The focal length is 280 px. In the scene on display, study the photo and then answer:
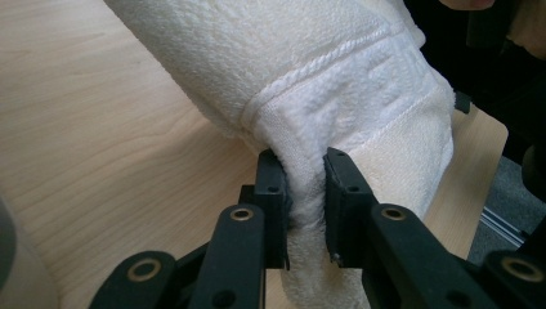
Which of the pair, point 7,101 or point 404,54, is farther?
point 7,101

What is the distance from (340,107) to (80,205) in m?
0.183

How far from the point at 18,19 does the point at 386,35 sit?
36.5 centimetres

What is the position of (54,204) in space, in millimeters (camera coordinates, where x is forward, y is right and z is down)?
(185, -146, 33)

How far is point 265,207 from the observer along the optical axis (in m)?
0.076

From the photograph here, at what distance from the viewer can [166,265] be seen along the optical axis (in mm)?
56

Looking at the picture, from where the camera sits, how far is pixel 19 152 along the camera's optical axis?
20.2 cm

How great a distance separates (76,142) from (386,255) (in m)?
0.239

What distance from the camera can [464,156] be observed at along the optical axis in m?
0.309

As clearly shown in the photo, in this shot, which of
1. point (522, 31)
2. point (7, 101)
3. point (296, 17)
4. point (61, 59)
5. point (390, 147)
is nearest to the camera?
point (296, 17)

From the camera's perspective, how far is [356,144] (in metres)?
0.118

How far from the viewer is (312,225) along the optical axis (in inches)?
3.60

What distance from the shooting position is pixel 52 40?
0.281 m

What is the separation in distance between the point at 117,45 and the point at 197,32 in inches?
10.72

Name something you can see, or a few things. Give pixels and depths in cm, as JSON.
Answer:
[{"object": "towel", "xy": [348, 84], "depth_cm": 11.5}]

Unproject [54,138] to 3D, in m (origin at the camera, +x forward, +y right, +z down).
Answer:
(0.214, -0.169, -0.013)

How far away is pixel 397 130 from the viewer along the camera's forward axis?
132mm

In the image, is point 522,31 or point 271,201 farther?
point 522,31
